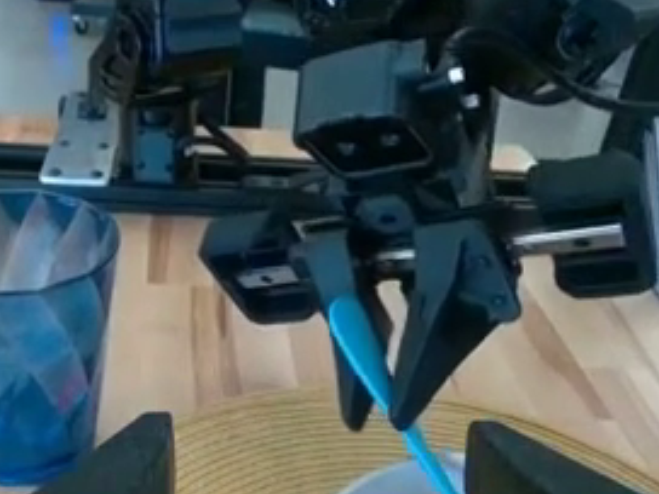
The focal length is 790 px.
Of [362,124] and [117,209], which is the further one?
[117,209]

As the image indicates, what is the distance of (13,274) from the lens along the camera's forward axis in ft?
1.174

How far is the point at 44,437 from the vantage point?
329mm

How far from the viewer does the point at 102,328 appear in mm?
327

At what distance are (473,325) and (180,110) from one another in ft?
1.062

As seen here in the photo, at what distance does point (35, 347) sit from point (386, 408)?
0.139 m

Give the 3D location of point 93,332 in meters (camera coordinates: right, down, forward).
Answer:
(-0.099, 0.036, 0.320)

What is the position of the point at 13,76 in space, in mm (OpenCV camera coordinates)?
(-1162, -626, 2838)

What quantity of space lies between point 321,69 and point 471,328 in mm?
117

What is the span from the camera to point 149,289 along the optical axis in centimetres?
49.6

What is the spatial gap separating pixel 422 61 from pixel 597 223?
3.46 inches

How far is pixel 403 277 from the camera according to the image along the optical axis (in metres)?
0.341

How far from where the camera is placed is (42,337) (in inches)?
11.77

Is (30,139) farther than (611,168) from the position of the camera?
Yes

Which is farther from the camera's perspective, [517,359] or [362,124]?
[517,359]

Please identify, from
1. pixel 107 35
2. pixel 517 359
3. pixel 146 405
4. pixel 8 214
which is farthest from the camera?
pixel 107 35

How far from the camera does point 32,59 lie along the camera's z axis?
3.025 meters

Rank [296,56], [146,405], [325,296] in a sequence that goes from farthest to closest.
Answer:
[296,56] → [146,405] → [325,296]

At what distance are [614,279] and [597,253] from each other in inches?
0.59

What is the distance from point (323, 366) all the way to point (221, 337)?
0.063 metres

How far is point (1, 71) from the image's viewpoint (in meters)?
2.845

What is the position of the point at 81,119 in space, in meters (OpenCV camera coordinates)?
(-0.208, -0.106, 0.649)

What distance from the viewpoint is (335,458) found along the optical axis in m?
0.386
